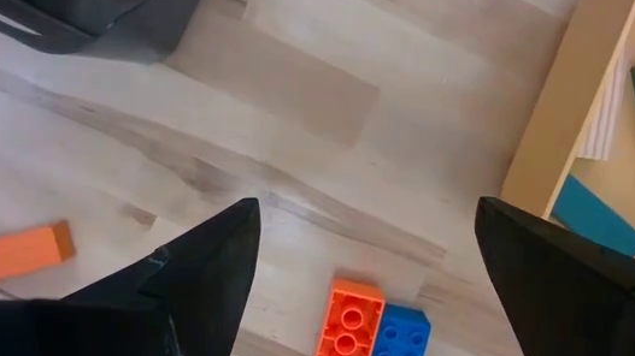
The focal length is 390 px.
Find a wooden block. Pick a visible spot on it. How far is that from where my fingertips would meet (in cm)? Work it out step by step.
Where the fingertips would meet: pixel (379, 219), depth ≈ 10.9 cm
Wooden block: pixel (11, 255), depth ≈ 23.4 cm
Forward = object depth − fingertip depth = 23.4 − 10.9 = 12.5 cm
Right of the fingertips ≈ -21.0 cm
Down from the fingertips ≈ 4.4 cm
Total distance = √(forward² + right² + down²) = √(12.5² + (-21.0)² + 4.4²) = 24.8 cm
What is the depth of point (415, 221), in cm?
25.0
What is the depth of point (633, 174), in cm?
24.8
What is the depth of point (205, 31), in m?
0.24
